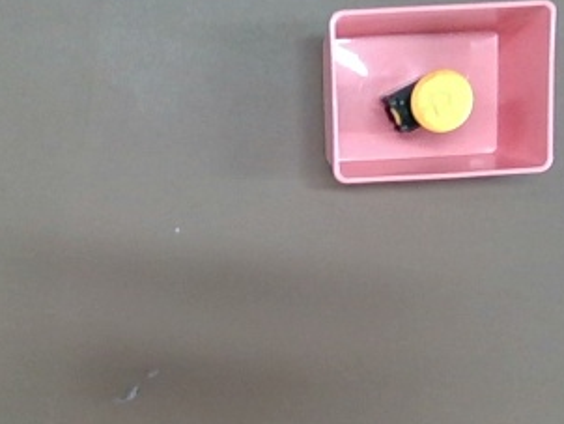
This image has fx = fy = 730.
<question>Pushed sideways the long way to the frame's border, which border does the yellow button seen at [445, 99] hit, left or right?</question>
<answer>left</answer>
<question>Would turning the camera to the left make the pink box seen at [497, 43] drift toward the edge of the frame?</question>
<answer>yes</answer>
